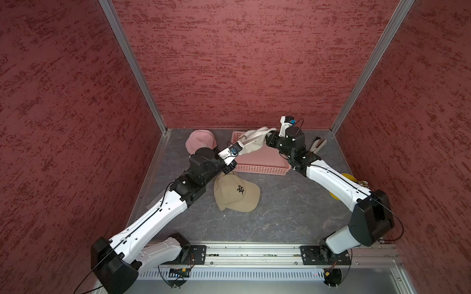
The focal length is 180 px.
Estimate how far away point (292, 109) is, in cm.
114.2
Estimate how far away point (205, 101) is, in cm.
109.7
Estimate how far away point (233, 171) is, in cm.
99.4
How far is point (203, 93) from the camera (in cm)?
105.4
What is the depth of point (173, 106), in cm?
112.7
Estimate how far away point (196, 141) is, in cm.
104.1
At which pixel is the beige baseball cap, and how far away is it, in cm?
(233, 192), 87.2 cm
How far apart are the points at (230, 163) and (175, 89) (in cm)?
66.2
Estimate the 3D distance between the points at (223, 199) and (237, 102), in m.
0.586
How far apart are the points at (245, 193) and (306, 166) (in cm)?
41.0
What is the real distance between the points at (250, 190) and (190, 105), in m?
0.642
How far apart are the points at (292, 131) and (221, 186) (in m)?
0.436
